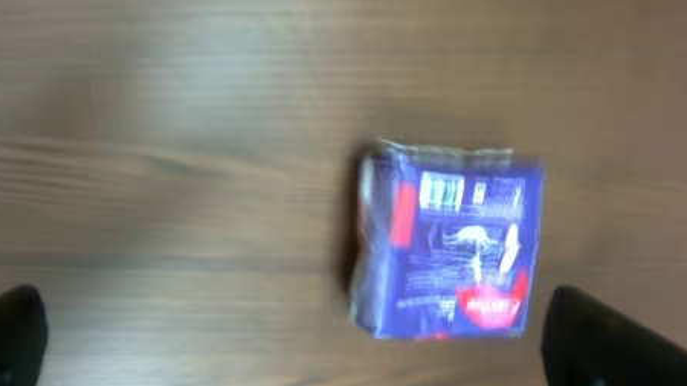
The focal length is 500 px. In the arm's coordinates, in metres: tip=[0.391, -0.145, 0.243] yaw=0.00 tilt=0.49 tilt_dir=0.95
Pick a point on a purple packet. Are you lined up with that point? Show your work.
Purple packet: pixel (448, 199)
Going straight down, the gripper lands at: (174, 164)
Offset right in the image ≈ 0.169 m
Offset up in the image ≈ -0.020 m
Image right, in the arm's axes = (cos(yaw), sin(yaw)) = (cos(0.00), sin(0.00)) = (1.000, 0.000)
Image up, in the arm's axes = (-sin(yaw), cos(yaw)) = (0.000, 1.000)
Move = offset right · image right + offset up · image up = 0.169 · (1.000, 0.000) + (-0.020) · (0.000, 1.000) = (0.169, -0.020) m
Goal = tip + move = (0.391, -0.145) + (0.169, -0.020) = (0.560, -0.165) m
Distance to move = √(0.169² + (-0.020)²) = 0.170 m
Lined up (within 0.02 m)? 0.170 ≥ 0.02, so no
